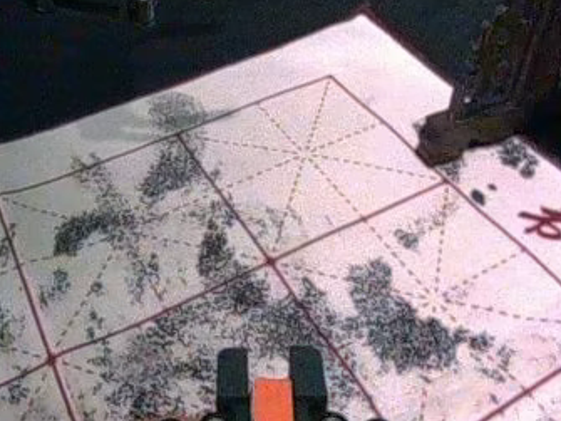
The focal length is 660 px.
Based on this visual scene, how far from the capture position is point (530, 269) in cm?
28.7

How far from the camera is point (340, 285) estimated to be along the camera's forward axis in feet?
0.93

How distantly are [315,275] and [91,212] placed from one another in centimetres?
11.2

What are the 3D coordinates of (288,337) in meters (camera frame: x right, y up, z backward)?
(0.003, -0.050, -0.267)

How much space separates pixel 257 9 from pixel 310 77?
84 mm

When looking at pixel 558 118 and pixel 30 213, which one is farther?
pixel 558 118

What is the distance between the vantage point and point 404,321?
272 millimetres

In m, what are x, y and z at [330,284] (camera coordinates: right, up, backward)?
(0.021, -0.031, -0.284)

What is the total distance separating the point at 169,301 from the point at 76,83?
0.17 meters

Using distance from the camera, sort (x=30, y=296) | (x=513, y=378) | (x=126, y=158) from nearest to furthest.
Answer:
(x=513, y=378)
(x=30, y=296)
(x=126, y=158)

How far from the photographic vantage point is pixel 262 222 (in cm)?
30.7

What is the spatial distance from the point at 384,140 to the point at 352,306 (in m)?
0.10

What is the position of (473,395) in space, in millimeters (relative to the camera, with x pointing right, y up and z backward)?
(69, -66, -249)

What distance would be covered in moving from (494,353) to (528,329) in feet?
0.06

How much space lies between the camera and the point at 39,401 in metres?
0.25

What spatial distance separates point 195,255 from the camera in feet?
0.96

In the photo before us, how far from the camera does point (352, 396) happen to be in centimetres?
25.0

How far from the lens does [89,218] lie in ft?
1.01

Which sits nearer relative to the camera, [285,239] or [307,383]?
[307,383]

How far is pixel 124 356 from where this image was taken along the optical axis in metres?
0.26

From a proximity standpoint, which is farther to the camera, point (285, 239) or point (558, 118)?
point (558, 118)

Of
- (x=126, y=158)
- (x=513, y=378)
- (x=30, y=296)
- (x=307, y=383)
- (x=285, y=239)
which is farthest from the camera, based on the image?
(x=126, y=158)

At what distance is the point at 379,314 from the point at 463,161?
0.334 feet
